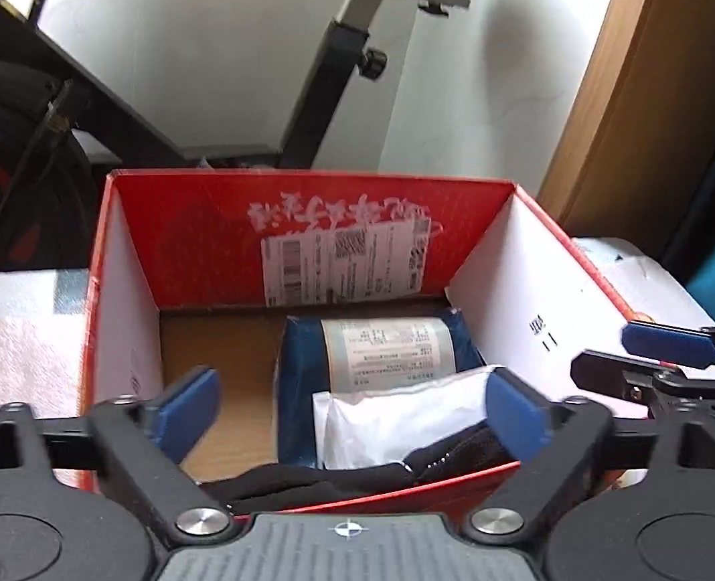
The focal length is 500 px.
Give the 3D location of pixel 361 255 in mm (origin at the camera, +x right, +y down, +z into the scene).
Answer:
(3, -27, 382)

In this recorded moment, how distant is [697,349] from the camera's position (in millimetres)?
223

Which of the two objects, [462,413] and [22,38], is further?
[22,38]

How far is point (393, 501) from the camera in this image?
16.8 cm

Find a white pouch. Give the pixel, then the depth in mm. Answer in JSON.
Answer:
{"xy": [399, 413], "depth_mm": 312}

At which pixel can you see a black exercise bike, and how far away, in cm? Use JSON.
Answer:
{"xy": [104, 104], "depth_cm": 65.3}

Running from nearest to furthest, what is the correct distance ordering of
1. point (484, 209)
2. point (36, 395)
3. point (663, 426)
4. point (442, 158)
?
point (663, 426) → point (36, 395) → point (484, 209) → point (442, 158)

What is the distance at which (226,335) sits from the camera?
364 mm

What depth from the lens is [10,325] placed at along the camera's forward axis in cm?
32.8

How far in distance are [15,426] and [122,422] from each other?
2.3cm

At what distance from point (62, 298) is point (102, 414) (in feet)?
1.116

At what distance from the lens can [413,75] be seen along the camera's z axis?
104.2cm

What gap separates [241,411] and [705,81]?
29.16 inches

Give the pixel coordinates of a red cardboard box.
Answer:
(131, 273)

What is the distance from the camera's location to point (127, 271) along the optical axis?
0.920ft

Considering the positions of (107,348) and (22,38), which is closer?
(107,348)

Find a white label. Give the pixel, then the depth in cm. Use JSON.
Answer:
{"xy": [392, 347], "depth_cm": 33.7}

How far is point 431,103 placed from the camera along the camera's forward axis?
3.211 ft

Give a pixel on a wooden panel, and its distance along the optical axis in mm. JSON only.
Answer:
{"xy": [660, 39], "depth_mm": 490}

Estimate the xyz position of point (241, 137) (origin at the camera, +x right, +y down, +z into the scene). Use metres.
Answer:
(-0.260, -0.339, 1.061)

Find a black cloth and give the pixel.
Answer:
(305,488)

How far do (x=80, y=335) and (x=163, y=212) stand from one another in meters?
0.127

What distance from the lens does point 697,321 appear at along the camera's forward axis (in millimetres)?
526
